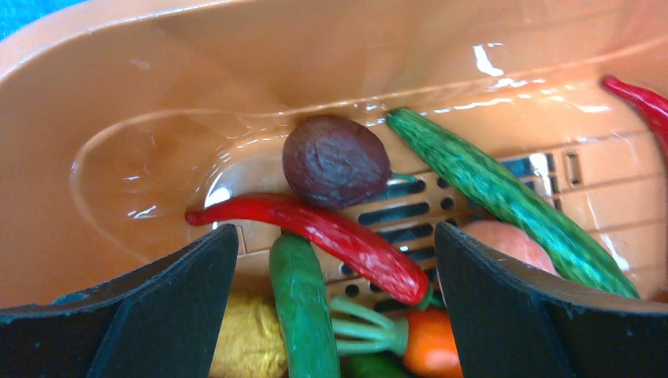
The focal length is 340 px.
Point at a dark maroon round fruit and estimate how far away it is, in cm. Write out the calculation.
Location: (337, 172)
Edges: (285, 176), (382, 144)
Apparent size = sqrt((382 - 285)^2 + (176 - 144)^2) = 102 px
Actual size ≈ 5.9 cm
Distance = focal length * actual size / apparent size = 340 * 5.9 / 102 = 19.7 cm
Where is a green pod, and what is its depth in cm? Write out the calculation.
Location: (462, 164)
Edges: (502, 220), (528, 188)
Apparent size = sqrt((528 - 502)^2 + (220 - 188)^2) = 41 px
Actual size ≈ 2.5 cm
Distance = focal length * actual size / apparent size = 340 * 2.5 / 41 = 20.7 cm
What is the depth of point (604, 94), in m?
0.23
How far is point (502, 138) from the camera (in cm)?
23.6
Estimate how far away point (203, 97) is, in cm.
14.3
